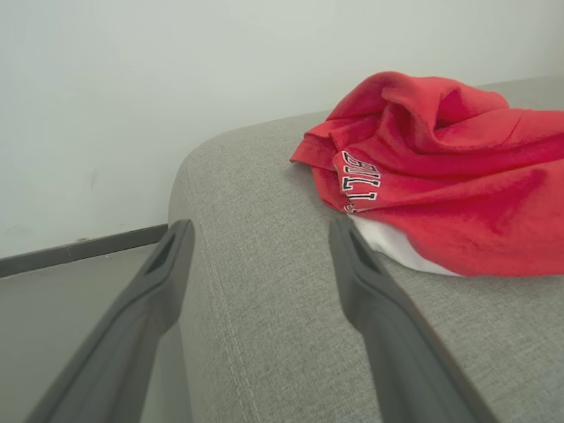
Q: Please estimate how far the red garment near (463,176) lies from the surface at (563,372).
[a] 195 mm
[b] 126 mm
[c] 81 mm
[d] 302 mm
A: [b] 126 mm
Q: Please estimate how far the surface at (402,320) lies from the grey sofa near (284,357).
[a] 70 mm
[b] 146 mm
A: [b] 146 mm
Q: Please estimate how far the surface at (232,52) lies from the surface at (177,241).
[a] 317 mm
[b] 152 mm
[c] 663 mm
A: [c] 663 mm
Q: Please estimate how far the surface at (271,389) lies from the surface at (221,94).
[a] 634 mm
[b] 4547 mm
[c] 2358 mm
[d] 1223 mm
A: [a] 634 mm
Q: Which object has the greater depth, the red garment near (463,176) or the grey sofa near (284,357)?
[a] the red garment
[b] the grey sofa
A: [a] the red garment
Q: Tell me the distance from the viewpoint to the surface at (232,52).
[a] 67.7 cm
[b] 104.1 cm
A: [a] 67.7 cm
